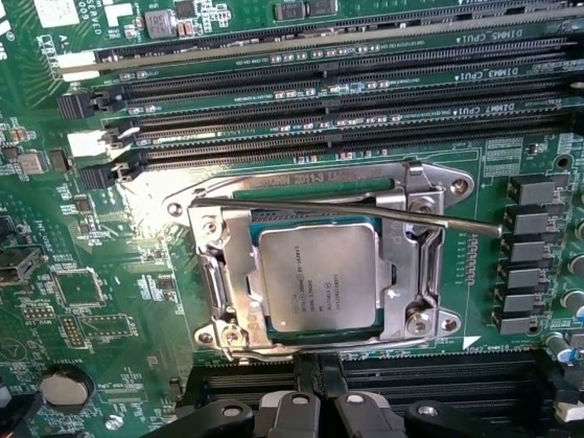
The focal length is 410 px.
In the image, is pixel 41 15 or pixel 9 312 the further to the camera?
pixel 9 312

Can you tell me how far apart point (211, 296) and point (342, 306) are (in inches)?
1.87

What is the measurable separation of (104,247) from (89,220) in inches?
0.46

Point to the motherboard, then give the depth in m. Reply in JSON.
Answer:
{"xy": [108, 302], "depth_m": 0.161}

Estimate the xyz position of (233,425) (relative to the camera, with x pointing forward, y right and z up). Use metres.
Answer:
(0.094, -0.013, -0.047)

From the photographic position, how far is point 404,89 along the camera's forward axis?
0.122m

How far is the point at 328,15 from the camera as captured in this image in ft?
0.374

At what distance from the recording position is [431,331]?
0.156 metres

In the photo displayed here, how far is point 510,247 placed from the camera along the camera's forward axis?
139mm

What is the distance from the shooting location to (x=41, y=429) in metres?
0.194

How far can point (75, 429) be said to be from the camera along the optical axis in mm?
194

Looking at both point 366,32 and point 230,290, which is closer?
point 366,32

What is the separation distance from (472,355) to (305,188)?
9.9 centimetres

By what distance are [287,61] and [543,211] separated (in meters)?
0.094

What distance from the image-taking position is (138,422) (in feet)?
0.623

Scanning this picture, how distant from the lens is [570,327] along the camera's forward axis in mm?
159

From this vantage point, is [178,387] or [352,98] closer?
[352,98]

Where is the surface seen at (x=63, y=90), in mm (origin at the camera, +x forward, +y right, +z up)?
(125, -71, 40)
